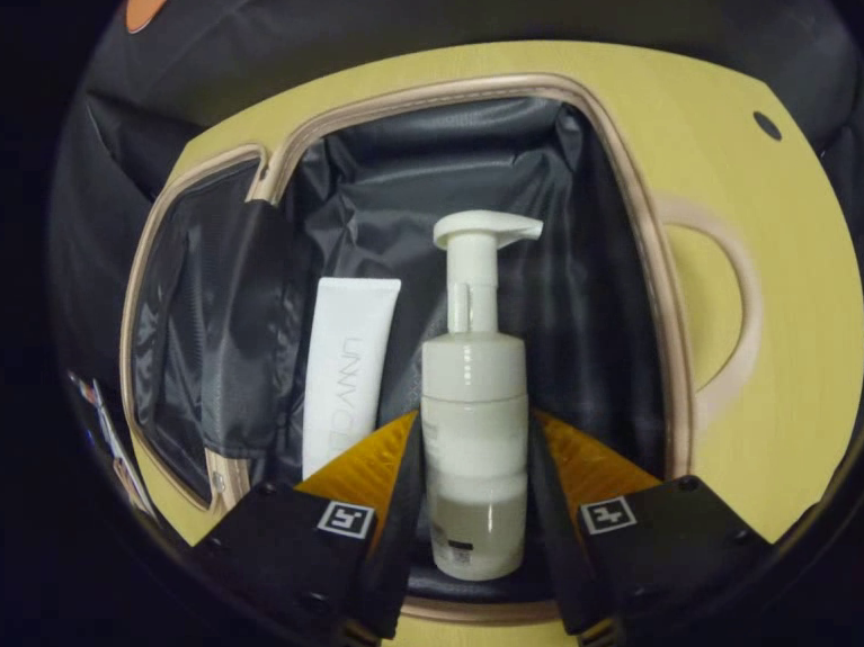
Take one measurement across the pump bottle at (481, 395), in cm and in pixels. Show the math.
Physical size ≈ 3.5 cm
Endpoints: (421, 392), (527, 398)
Size in pixels = √((527 - 421)² + (398 - 392)²) = 106 px
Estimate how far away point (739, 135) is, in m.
0.31
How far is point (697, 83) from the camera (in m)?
0.34
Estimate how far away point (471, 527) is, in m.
0.10
